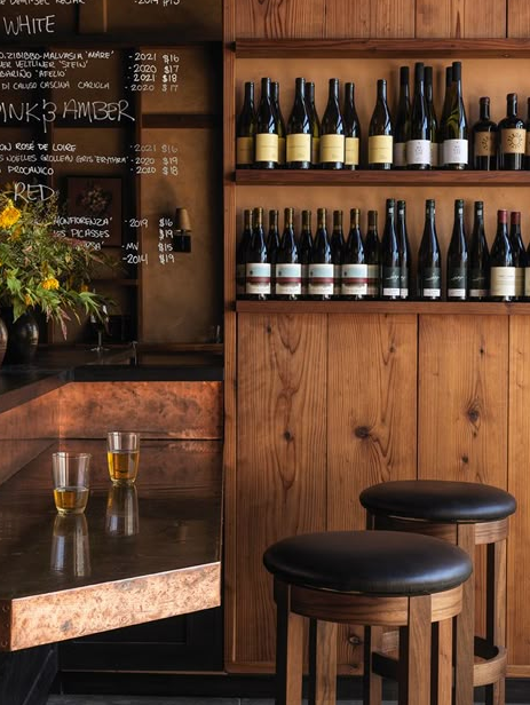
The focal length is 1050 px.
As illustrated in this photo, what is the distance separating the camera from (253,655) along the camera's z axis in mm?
3492

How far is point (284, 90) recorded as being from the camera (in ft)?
11.6

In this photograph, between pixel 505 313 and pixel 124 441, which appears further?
pixel 505 313

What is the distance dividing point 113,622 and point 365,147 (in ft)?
7.85

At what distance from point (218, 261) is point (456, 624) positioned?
4.83ft

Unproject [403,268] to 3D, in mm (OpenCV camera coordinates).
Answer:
(455, -278, 3463)

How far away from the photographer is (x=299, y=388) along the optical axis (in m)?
3.48

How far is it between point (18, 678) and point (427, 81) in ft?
7.40

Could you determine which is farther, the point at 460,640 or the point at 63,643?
the point at 63,643

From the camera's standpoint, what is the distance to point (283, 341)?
3464 millimetres

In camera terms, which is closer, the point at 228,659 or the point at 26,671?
the point at 26,671

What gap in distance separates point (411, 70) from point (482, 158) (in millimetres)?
396

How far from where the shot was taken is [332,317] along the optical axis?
3466 millimetres

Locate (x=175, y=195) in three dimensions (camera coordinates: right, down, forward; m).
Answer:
(-0.30, -0.53, 3.52)

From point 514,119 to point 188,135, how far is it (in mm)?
1075

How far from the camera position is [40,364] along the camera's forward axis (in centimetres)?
291

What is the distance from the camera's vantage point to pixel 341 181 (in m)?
3.39

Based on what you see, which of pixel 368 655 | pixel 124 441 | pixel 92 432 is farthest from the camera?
pixel 92 432

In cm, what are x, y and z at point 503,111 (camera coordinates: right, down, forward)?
(80, -81, 353)

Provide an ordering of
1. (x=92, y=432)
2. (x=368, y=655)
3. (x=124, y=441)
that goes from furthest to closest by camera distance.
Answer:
(x=92, y=432), (x=368, y=655), (x=124, y=441)

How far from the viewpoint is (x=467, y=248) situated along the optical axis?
3.53 metres

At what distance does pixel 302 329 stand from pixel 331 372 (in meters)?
0.17

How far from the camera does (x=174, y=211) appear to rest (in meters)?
3.52
